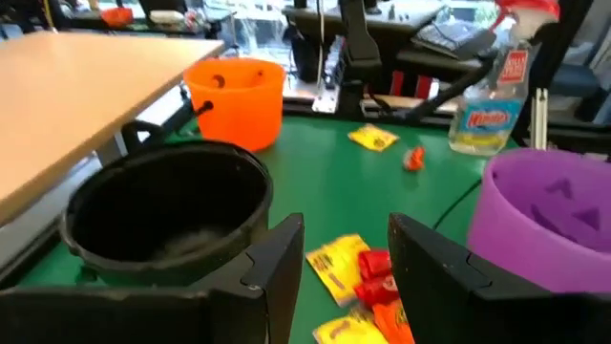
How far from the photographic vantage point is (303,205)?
1.524 ft

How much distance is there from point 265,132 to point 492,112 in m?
0.40

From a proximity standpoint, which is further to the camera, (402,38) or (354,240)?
(402,38)

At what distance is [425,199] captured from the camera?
1.604 ft

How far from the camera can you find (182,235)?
1.246ft

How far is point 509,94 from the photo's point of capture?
52.5 cm

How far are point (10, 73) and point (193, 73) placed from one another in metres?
0.63

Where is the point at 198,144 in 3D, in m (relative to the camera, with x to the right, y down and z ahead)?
(-0.125, -0.034, 0.349)

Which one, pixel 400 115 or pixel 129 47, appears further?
pixel 129 47

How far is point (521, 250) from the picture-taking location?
281 millimetres

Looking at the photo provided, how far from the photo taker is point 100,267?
0.685 ft

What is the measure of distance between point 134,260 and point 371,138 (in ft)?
1.53

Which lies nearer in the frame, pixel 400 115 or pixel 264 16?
pixel 400 115

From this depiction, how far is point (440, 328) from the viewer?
6.8cm

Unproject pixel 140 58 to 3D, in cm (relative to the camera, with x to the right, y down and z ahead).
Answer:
(-51.3, -35.6, 93.9)

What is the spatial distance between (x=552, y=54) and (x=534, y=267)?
48.2 centimetres

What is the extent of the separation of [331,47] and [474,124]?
2.055 feet

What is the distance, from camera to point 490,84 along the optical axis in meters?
0.53

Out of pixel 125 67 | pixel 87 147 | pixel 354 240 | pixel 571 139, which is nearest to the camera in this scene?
pixel 354 240

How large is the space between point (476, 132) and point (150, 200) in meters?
0.55

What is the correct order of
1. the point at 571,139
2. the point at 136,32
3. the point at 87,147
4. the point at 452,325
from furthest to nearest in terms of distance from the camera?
the point at 136,32 → the point at 571,139 → the point at 87,147 → the point at 452,325

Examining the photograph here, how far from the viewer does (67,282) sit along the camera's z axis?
345 millimetres

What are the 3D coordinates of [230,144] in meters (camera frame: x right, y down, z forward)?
(-0.087, -0.034, 0.345)
